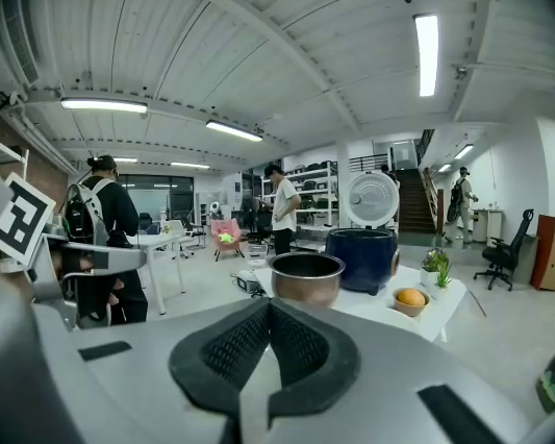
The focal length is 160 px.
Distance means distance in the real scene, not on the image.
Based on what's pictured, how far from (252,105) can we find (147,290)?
131.74 inches

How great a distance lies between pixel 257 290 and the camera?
6.137 feet

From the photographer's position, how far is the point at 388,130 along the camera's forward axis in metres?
2.56

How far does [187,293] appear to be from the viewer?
1783 millimetres

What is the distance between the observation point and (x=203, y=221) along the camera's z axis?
5436mm

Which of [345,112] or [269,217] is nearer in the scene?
[345,112]

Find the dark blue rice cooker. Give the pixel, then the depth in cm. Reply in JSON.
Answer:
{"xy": [364, 259], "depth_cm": 47.7}

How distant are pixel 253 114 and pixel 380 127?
101.79 inches

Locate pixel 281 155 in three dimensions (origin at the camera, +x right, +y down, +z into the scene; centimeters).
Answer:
(12.9, -194.7, 441.8)

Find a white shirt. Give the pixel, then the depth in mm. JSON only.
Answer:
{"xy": [280, 210], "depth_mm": 1812}

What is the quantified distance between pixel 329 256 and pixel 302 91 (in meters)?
2.59

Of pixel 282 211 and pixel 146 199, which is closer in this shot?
pixel 282 211

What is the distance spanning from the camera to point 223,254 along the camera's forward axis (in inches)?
139.58

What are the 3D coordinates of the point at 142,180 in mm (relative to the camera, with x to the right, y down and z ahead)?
(-4586, -1406, 4226)

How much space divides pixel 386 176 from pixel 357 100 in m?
2.51

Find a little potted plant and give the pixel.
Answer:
(436, 265)

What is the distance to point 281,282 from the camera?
401mm

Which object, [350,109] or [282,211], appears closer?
[282,211]

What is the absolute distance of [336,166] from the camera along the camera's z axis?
336.3cm

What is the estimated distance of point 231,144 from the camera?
3.88 meters

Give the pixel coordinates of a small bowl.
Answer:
(411, 300)
